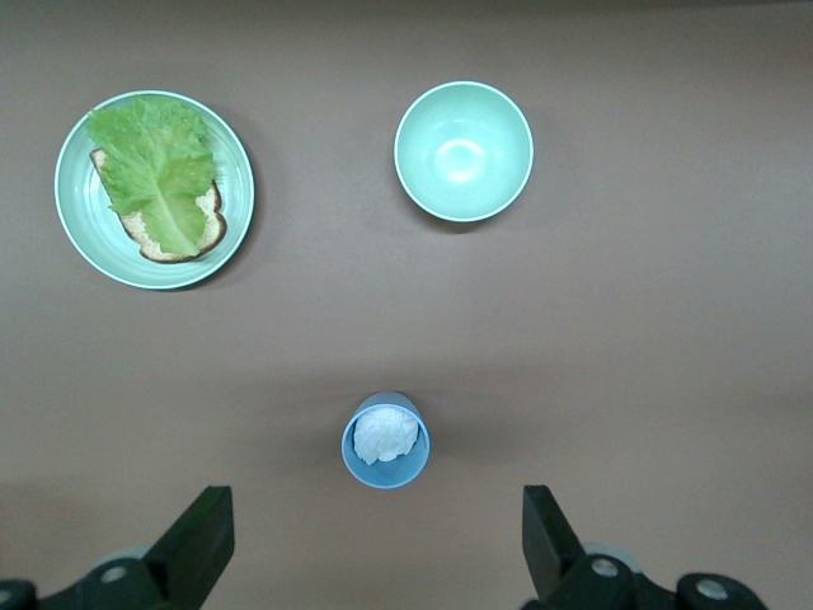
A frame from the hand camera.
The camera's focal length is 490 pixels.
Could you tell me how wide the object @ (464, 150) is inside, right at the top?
0.125m.
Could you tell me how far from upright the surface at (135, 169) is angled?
81 deg.
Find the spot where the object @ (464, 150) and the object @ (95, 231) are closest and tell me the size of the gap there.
0.146m.
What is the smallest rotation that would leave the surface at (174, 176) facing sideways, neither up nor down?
69 deg.
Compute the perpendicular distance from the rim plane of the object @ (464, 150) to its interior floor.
0.039m.
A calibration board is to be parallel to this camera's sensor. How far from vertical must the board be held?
86 deg.
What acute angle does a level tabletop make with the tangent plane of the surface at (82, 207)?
20 deg.
